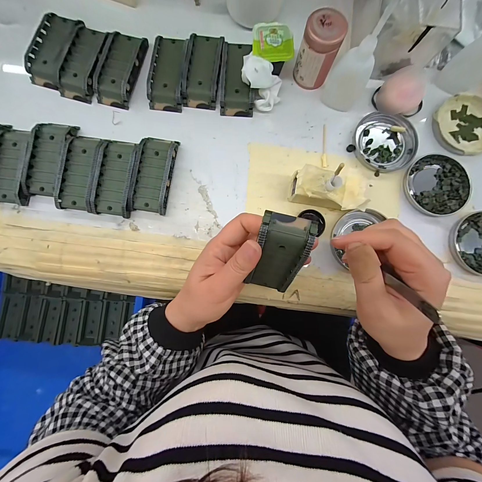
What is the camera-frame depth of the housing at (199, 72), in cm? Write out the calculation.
Edge pixels: (205, 36), (196, 107)
Actual size across the view ~ 9.5 cm
Apparent size = sqrt((205 - 196)**2 + (107 - 36)**2) = 72 px
Focal length ~ 230 px
Distance = focal length * actual size / apparent size = 230 * 9.5 / 72 = 30.3 cm
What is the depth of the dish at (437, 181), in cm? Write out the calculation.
Edge pixels: (403, 186), (471, 186)
Actual size across the view ~ 8.6 cm
Apparent size = 471 - 403 = 68 px
Distance = focal length * actual size / apparent size = 230 * 8.6 / 68 = 29.1 cm
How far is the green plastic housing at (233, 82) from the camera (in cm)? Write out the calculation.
Edge pixels: (236, 44), (236, 116)
Actual size across the view ~ 9.4 cm
Apparent size = 116 - 44 = 72 px
Distance = focal length * actual size / apparent size = 230 * 9.4 / 72 = 30.0 cm
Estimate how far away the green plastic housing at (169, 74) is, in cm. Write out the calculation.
Edge pixels: (168, 38), (162, 110)
Actual size across the view ~ 9.5 cm
Apparent size = sqrt((168 - 162)**2 + (110 - 38)**2) = 72 px
Distance = focal length * actual size / apparent size = 230 * 9.5 / 72 = 30.3 cm
